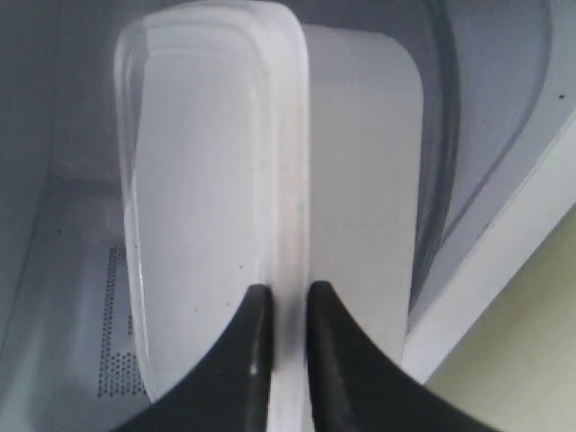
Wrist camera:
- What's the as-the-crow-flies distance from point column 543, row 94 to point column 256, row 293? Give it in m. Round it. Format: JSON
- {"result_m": 0.14}
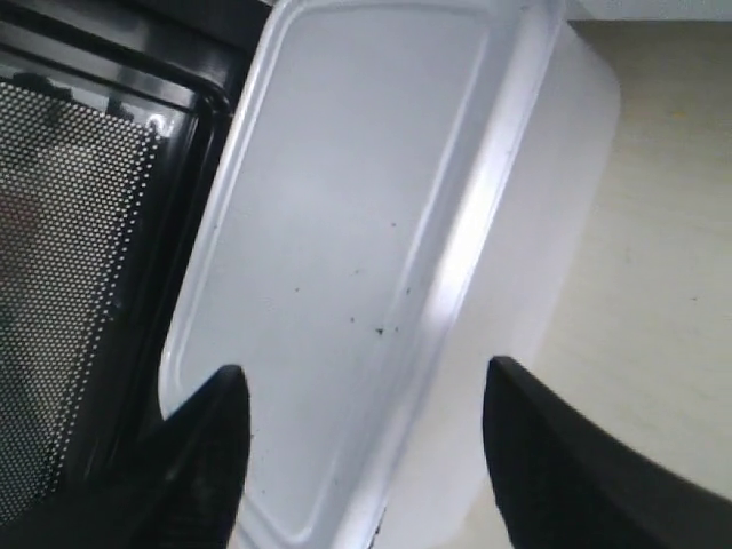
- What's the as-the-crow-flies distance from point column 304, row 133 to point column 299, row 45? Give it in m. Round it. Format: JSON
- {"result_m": 0.04}
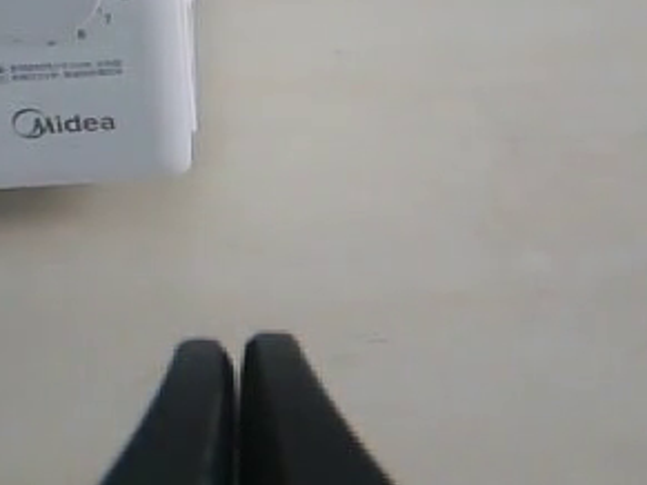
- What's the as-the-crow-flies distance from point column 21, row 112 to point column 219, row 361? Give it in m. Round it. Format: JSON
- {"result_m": 0.28}
